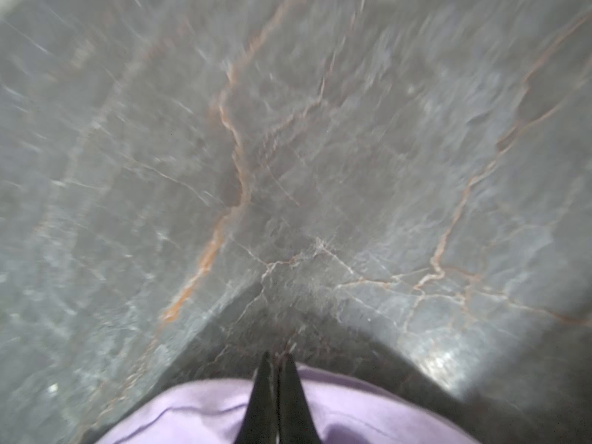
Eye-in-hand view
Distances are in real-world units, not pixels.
**Question:** Determine the distance from the spot at [133, 57] to the spot at [521, 265]. A rough figure will do. Say it as you would aloud.
**Answer:** Eight inches.

**Question:** Is it more than 2.1 inches from the camera to the spot at [350, 249]? (yes/no)
**Answer:** Yes.

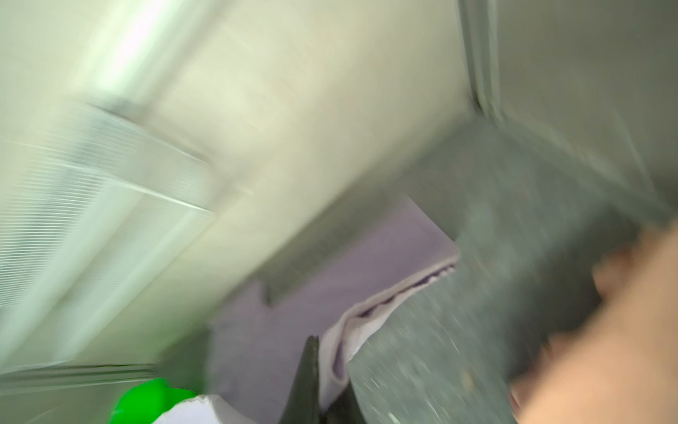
**Question:** Determine the distance from the spot at [159, 127] to the spot at [570, 25]. A rough figure will do. Say it as you would aloud.
**Answer:** Twenty-one inches.

**Question:** Is it more than 40 inches from the camera to the spot at [489, 134]? (yes/no)
**Answer:** No.

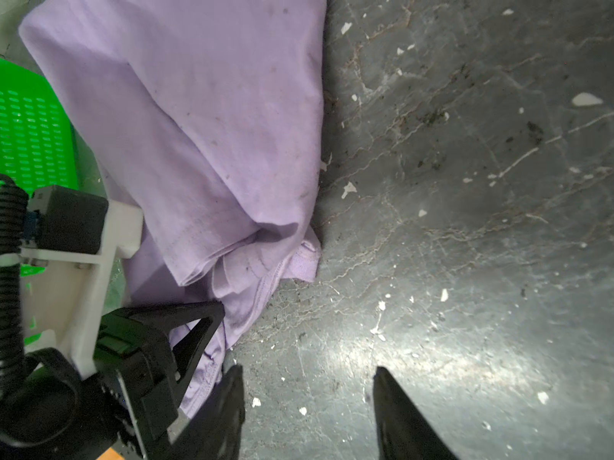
**Question:** Determine the distance from the spot at [290, 374] to the spot at [583, 69]. A rough figure will do. Say it as you would aloud.
**Answer:** Nine inches.

**Question:** Is it more than 20 inches from the camera to the spot at [399, 372]? (yes/no)
**Answer:** No.

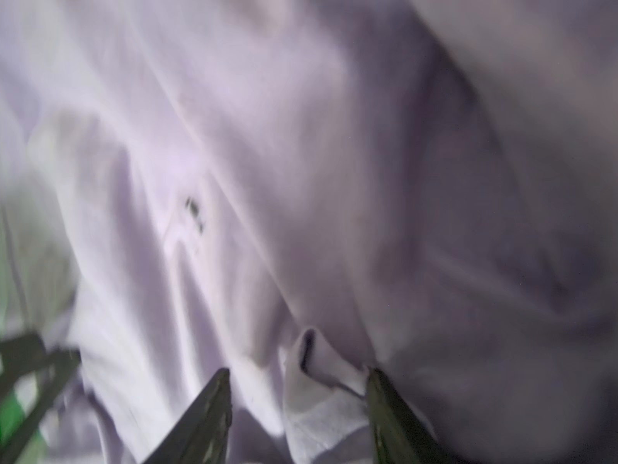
**Question:** Determine the distance from the spot at [199, 98] to the spot at [433, 333]. A rough figure will do. Say it as you would aloud.
**Answer:** Four inches.

**Question:** Is it more than 6 inches from the camera to the spot at [348, 316]? (yes/no)
**Answer:** No.

